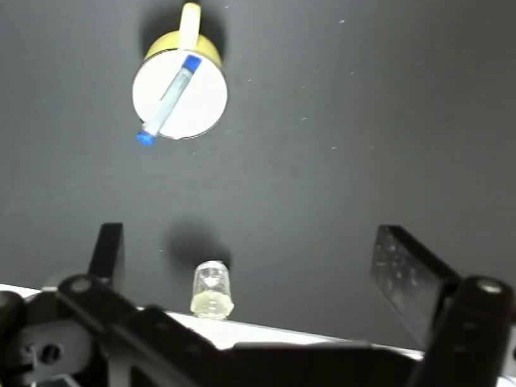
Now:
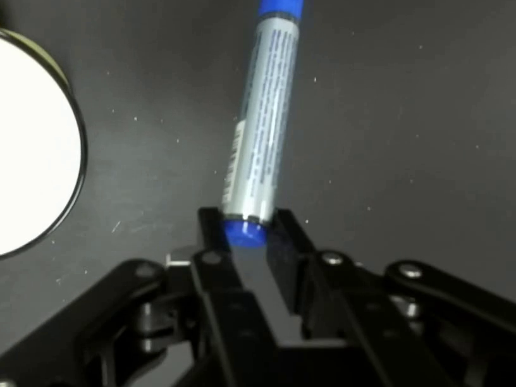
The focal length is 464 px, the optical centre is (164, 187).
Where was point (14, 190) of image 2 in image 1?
[204, 106]
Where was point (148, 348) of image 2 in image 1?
on the gripper
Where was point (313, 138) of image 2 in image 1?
[353, 96]
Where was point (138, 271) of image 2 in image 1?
on the gripper
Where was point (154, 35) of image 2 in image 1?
[275, 32]
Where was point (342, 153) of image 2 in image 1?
[369, 107]
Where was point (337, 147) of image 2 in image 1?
[367, 102]
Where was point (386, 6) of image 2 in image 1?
[410, 30]
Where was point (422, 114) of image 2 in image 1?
[423, 91]
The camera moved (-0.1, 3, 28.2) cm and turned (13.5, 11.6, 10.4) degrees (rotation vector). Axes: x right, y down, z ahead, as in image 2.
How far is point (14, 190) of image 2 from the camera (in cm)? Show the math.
Match in image 1: (204, 106)
Lens distortion: small
Without the rotation = (204, 106) rotated by (-13.5, -11.6, -10.4) degrees = (105, 219)
Disparity in x = 105 - 14 = 91 px
Pixels from centre = 105 - 164 = -59 px
Depth = (focal length * move right - pixels from centre * move ahead) / disparity = (464 * (-0.1) - (-59) * 28.2) / 91 = (-46.4 - (-1663.8)) / 91 = 1617.4 / 91 = 17.8 cm
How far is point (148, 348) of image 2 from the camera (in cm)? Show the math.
Match in image 1: it moves with the camera, so can't triangulate
Estimated depth: about 12.0 cm
